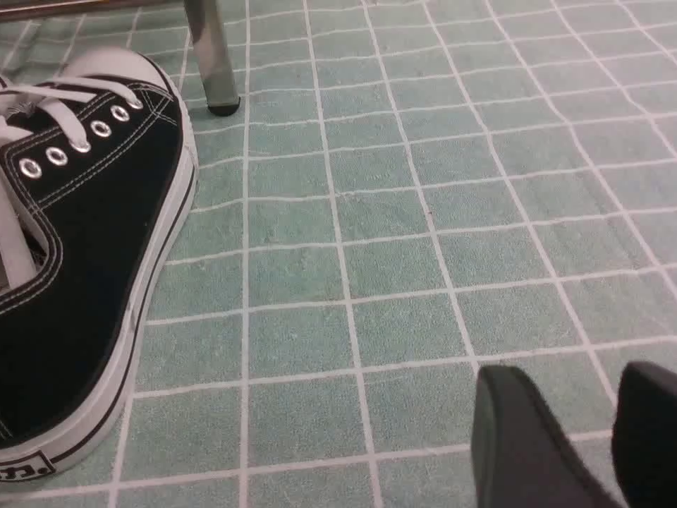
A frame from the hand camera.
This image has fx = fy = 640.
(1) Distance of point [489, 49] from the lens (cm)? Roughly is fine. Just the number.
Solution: 48
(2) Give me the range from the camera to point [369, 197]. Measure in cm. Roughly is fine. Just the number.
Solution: 37
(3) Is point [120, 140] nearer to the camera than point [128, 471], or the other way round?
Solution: point [128, 471]
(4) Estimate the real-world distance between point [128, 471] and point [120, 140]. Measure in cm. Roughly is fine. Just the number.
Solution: 15
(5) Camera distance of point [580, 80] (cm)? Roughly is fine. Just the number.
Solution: 44
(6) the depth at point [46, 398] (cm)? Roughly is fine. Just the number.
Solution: 24
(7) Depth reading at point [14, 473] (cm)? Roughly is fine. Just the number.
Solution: 24
